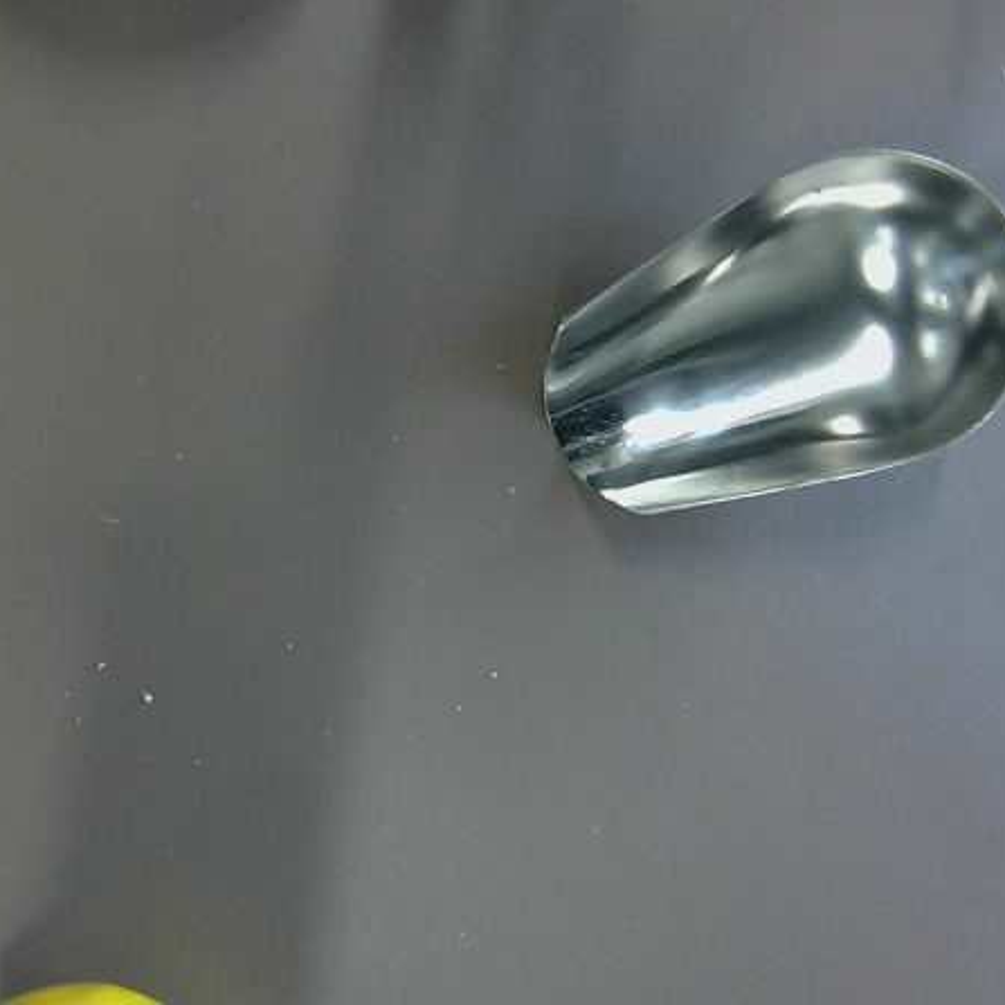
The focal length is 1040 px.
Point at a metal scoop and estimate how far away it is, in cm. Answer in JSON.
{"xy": [839, 324], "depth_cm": 31.7}
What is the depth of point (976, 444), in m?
0.349
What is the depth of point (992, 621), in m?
0.346
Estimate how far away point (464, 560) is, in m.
0.354
